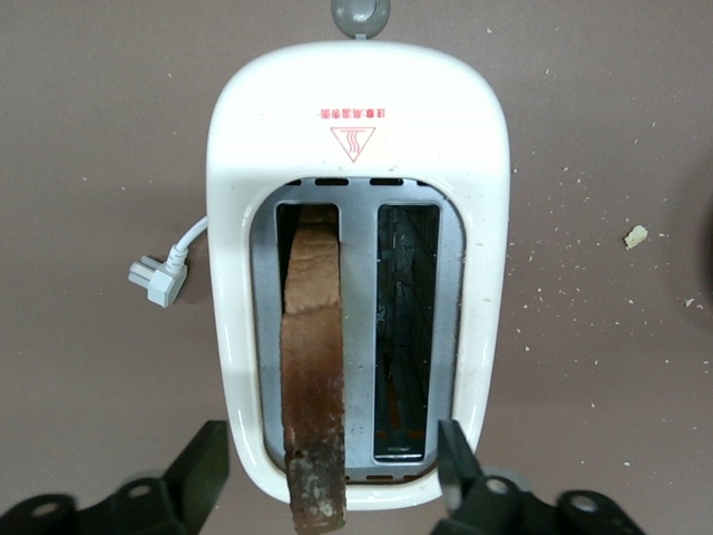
3D dist the slice at column 311, row 368 to the spot at pixel column 368, row 110 ... 9.5 centimetres
estimated depth of the slice at column 311, row 368 ... 12.9 centimetres
viewer distance to the spot at pixel column 587, row 508 ... 9.7 centimetres
front-most of the spot at pixel column 368, row 110, the spot at pixel column 159, row 138 ... the spot at pixel column 368, row 110
distance from camera to the spot at pixel column 79, row 90 ... 30.6 centimetres
